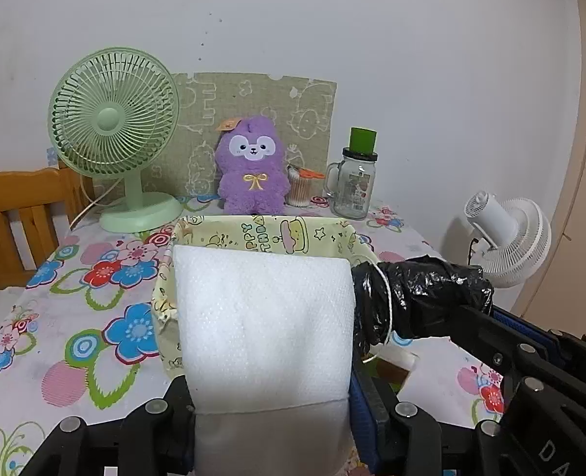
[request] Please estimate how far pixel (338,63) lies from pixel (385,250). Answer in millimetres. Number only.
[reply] 439
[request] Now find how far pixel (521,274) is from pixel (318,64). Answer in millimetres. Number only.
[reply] 731
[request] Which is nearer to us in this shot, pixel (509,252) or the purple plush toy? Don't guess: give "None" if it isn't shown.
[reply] purple plush toy
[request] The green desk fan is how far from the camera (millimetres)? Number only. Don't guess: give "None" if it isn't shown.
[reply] 366
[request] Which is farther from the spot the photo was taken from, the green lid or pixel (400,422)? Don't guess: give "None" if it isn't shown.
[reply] green lid
